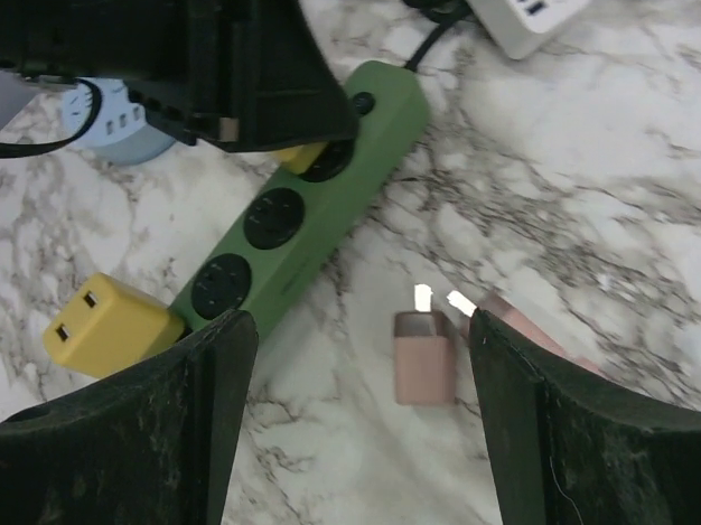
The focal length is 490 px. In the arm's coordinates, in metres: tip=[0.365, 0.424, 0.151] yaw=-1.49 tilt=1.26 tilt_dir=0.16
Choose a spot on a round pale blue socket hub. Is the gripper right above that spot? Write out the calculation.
Round pale blue socket hub: at (124, 141)
Where the gripper would land: (416, 367)
Error right in the image ≈ -0.212 m
Error up in the image ≈ 0.174 m
Image right, in the arm's axes = (cos(yaw), sin(yaw)) = (cos(-1.49), sin(-1.49)) = (0.081, -0.997)
Image up, in the arm's axes = (-sin(yaw), cos(yaw)) = (0.997, 0.081)
Move = error right × image right + error up × image up = -0.212 × (0.081, -0.997) + 0.174 × (0.997, 0.081) = (0.156, 0.225) m
New position = tip + move = (0.365, 0.424) + (0.156, 0.225) = (0.521, 0.649) m
Length of the move = √(0.156² + 0.225²) = 0.274 m
Lined up (within 0.02 m)? 0.274 ≥ 0.02, so no
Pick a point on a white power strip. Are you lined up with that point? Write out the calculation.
White power strip: at (523, 15)
Where the gripper would land: (416, 367)
Error right in the image ≈ 0.072 m
Error up in the image ≈ 0.194 m
Image right, in the arm's axes = (cos(yaw), sin(yaw)) = (cos(-1.49), sin(-1.49)) = (0.081, -0.997)
Image up, in the arm's axes = (-sin(yaw), cos(yaw)) = (0.997, 0.081)
Move = error right × image right + error up × image up = 0.072 × (0.081, -0.997) + 0.194 × (0.997, 0.081) = (0.199, -0.056) m
New position = tip + move = (0.365, 0.424) + (0.199, -0.056) = (0.564, 0.368) m
Length of the move = √(0.199² + (-0.056)²) = 0.207 m
Lined up (within 0.02 m)? 0.207 ≥ 0.02, so no
